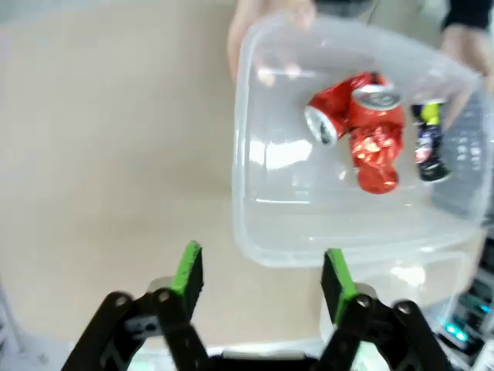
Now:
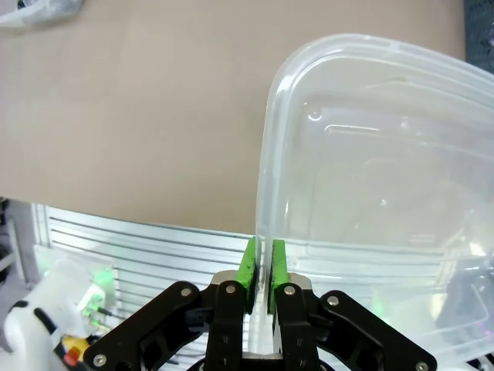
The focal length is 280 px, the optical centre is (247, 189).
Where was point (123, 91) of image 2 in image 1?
[173, 267]
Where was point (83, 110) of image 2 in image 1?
[137, 281]
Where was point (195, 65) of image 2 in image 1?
[233, 246]
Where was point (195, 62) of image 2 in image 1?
[233, 244]
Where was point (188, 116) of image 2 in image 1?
[230, 281]
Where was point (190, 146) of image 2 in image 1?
[233, 299]
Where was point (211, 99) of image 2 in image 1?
[246, 268]
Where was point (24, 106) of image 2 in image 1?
[67, 272]
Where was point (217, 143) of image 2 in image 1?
[252, 295]
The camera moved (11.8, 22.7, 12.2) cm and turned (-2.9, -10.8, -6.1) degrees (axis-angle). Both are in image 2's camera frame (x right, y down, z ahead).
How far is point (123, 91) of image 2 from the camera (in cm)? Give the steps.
In image 1: (173, 267)
Lens distortion: too large to triangulate
Estimated depth ≈ 33.3 cm
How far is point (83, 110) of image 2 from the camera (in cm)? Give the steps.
In image 1: (137, 281)
Lens distortion: too large to triangulate
Estimated depth ≈ 33.9 cm
